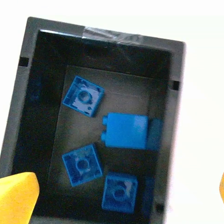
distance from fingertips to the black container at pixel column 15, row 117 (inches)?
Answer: 3.6
